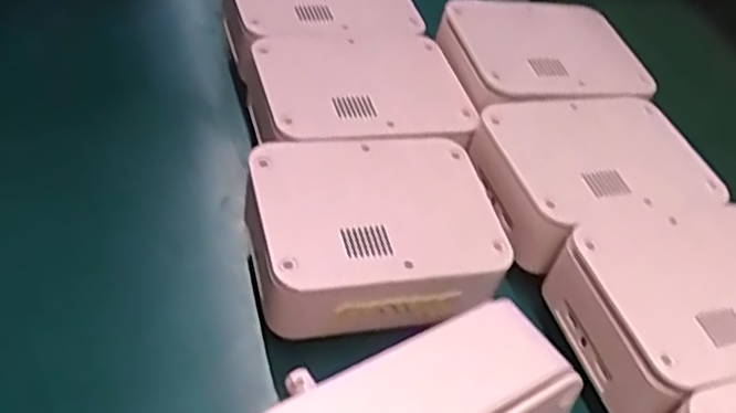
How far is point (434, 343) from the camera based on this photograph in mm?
306

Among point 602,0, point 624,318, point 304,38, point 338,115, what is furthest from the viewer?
point 602,0

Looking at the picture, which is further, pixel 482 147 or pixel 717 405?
pixel 482 147

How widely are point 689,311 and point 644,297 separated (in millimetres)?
21

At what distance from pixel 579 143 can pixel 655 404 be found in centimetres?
15.8

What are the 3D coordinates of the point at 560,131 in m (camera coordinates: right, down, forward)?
(0.112, -0.043, 0.444)

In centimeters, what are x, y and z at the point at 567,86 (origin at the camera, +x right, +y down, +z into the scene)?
(12.6, -7.6, 48.3)

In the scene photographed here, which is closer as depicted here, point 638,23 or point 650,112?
point 650,112

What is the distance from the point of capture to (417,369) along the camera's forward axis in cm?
30.7

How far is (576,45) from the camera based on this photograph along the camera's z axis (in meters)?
0.502

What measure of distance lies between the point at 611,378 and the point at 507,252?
3.14 inches

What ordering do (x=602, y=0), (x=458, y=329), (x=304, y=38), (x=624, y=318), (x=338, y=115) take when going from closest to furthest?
(x=458, y=329)
(x=624, y=318)
(x=338, y=115)
(x=304, y=38)
(x=602, y=0)

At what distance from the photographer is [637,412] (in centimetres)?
35.3

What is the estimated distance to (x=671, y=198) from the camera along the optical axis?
1.388 feet

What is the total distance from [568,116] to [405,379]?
0.733ft

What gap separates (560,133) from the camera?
0.444 metres

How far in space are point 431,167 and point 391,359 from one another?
0.162m

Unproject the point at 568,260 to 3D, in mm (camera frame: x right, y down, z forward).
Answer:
(104, 28, 395)

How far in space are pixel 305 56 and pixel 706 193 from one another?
0.254 meters

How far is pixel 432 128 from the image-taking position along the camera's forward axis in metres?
0.450

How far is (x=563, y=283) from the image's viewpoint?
39.8 centimetres

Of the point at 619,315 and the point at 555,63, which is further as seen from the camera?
the point at 555,63

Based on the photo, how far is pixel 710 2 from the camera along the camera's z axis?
0.706 metres
